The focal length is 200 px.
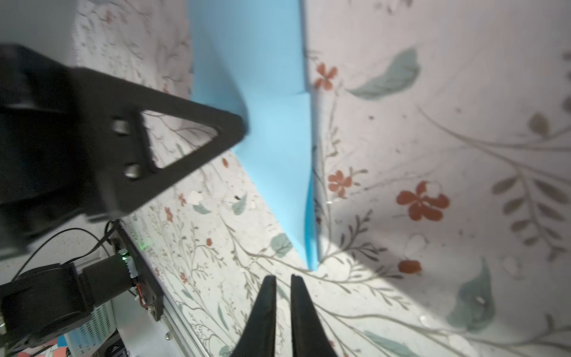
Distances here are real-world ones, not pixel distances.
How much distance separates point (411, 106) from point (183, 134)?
0.593 ft

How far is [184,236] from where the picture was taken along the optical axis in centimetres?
22.5

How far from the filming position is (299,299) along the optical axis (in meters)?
0.076

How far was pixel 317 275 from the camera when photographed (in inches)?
4.84

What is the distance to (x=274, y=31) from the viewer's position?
0.109m

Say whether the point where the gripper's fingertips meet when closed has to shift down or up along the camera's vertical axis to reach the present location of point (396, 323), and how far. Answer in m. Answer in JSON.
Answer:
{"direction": "down", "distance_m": 0.019}

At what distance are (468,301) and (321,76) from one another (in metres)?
0.109

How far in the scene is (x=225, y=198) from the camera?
0.165 m

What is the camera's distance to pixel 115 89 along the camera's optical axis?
9.3cm

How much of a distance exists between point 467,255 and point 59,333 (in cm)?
45.4

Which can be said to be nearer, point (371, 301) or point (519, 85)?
point (519, 85)

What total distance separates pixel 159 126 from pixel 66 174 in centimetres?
14.2

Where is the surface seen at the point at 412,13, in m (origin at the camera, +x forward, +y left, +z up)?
(0.074, -0.048, 0.055)

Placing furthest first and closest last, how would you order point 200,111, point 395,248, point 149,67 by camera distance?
point 149,67 → point 200,111 → point 395,248

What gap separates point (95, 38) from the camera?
28.3cm

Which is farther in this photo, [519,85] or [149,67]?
[149,67]

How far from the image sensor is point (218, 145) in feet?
0.406

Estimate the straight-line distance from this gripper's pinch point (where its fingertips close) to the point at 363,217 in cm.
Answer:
5.1

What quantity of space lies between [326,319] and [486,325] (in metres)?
0.077

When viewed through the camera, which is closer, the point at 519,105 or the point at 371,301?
the point at 519,105

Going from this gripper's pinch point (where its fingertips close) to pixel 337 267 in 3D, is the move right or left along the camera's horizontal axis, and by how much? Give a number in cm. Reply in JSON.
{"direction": "right", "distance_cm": 3.1}

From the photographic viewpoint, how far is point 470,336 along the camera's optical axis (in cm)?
8.1

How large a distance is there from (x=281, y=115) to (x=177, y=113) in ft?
0.187

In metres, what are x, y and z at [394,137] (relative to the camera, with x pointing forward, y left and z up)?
(0.085, -0.047, 0.014)

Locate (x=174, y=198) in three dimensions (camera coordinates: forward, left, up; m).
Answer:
(0.224, 0.123, -0.026)

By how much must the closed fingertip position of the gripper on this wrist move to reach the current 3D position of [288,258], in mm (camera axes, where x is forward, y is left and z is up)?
(40, -4, -3)

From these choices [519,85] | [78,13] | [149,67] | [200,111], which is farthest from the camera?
[78,13]
